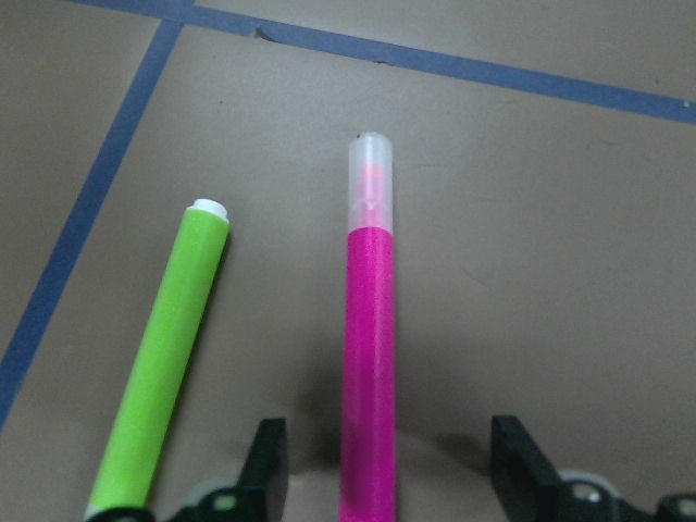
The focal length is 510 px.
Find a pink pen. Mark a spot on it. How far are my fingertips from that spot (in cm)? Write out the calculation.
Where the fingertips would meet: at (387, 443), depth ≈ 16.0 cm
Pink pen: at (368, 448), depth ≈ 14.3 cm
Ahead = object depth - fingertip depth = 14.3 - 16.0 = -1.7 cm
Right of the fingertips ≈ -0.7 cm
Down from the fingertips ≈ -0.5 cm
Distance = √(ahead² + right² + down²) = √((-1.7)² + (-0.7)² + (-0.5)²) = 1.9 cm
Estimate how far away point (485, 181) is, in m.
0.18
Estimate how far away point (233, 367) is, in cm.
16.5
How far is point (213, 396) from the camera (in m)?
0.16
